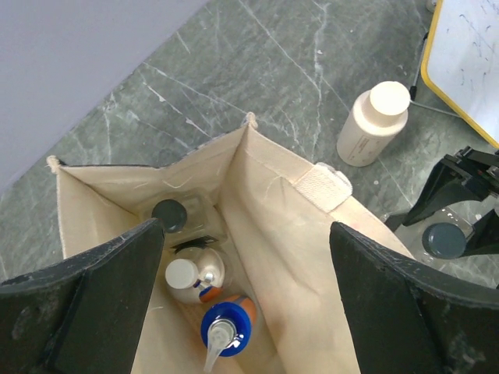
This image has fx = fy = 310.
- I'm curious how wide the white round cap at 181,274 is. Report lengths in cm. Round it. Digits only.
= 3
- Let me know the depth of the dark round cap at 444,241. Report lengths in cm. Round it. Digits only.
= 29
